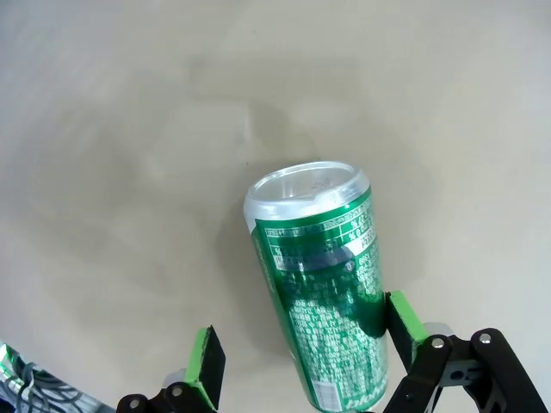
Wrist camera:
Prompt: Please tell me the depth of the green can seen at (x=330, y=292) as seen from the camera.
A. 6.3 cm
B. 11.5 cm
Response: B.

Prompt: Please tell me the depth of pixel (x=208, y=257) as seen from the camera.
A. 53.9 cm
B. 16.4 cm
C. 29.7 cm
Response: B.

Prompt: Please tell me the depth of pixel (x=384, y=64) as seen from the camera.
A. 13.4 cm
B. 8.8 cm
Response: A.

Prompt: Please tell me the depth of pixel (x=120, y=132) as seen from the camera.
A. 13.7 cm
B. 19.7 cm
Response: A.

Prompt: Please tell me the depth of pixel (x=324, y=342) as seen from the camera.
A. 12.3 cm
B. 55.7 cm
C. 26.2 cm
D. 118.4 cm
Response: A.

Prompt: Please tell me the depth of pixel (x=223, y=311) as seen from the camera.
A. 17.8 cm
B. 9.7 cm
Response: A.

